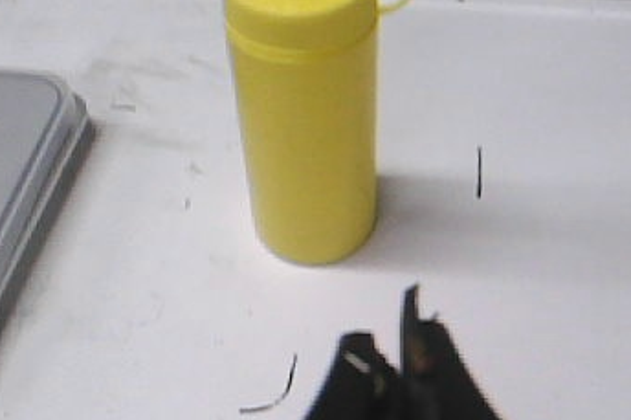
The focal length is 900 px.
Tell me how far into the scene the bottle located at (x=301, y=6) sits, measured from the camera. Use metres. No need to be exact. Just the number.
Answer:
0.33
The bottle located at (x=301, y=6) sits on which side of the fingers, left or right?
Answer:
left
